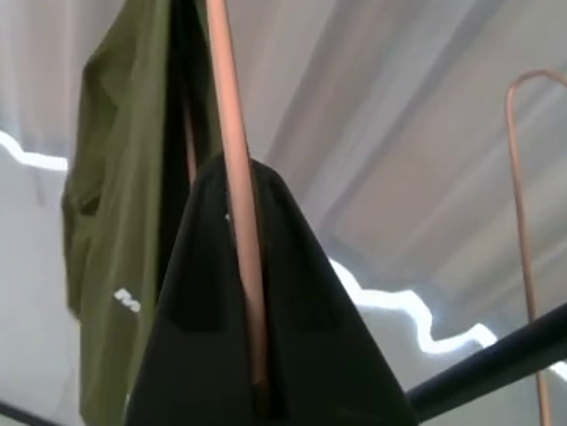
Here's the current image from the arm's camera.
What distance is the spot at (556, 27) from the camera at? 0.791 meters, roughly.
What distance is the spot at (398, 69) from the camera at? 0.897 meters, roughly.
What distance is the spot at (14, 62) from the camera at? 1.055 meters, roughly.
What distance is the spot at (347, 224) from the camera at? 1.232 meters, roughly.
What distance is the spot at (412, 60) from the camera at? 0.876 meters, roughly.
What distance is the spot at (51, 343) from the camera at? 1.063 meters, roughly.
